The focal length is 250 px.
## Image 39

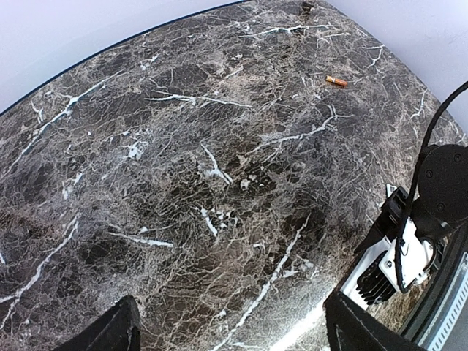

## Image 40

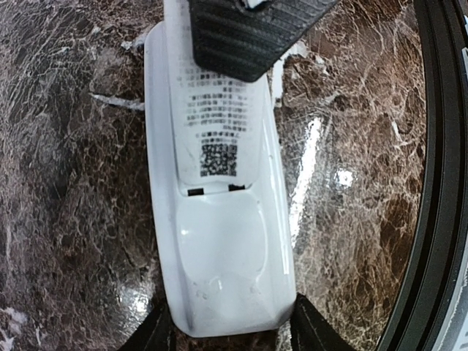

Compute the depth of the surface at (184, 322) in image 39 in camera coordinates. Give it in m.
0.257
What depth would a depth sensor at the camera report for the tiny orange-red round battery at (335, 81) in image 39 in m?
0.436
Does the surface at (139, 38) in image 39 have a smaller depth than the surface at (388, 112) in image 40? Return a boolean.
false
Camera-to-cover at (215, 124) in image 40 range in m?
0.063
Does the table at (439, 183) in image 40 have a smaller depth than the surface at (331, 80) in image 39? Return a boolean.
true
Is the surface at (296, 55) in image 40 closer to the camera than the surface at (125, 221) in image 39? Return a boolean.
true
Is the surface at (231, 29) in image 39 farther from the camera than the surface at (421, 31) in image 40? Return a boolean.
true
